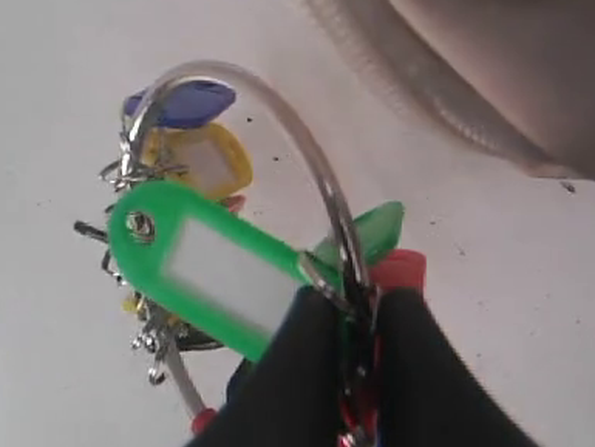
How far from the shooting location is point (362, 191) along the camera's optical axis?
0.250 m

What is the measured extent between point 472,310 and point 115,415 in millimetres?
142

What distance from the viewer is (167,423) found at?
29.6cm

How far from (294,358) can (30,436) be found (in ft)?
0.826

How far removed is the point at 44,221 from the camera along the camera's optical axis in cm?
29.1

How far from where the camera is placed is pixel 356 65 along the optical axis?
23.6cm

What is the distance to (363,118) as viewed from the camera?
0.802 feet

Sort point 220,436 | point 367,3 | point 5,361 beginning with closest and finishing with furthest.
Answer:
1. point 220,436
2. point 367,3
3. point 5,361

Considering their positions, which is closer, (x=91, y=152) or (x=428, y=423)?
(x=428, y=423)

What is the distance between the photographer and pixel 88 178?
0.923ft

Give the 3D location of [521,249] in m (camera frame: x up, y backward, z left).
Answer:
(-0.008, -0.239, -0.071)

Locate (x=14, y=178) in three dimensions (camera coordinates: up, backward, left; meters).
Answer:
(0.017, -0.291, 0.104)

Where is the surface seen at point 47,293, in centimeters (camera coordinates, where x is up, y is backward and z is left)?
(-2.5, -29.8, 9.3)

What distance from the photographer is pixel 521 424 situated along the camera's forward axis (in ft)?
0.827

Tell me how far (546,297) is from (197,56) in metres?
0.140

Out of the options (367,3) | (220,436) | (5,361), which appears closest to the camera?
(220,436)

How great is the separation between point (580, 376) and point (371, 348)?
16.7 centimetres

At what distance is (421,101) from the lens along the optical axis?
0.229m

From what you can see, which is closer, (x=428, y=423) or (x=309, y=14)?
(x=428, y=423)

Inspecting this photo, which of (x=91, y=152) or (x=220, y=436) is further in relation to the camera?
(x=91, y=152)

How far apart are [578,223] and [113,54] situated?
0.544ft

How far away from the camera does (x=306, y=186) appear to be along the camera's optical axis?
0.254 m

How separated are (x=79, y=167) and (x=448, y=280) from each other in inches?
5.42
